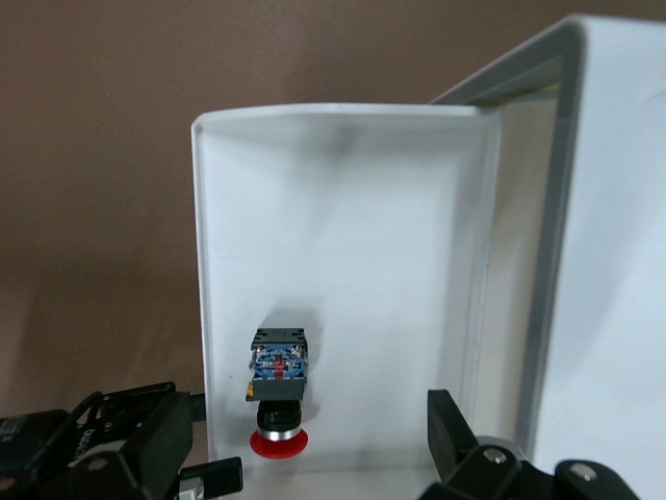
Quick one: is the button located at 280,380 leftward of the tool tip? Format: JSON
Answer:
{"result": true}
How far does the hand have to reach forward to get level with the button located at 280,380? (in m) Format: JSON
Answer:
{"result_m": 0.089}
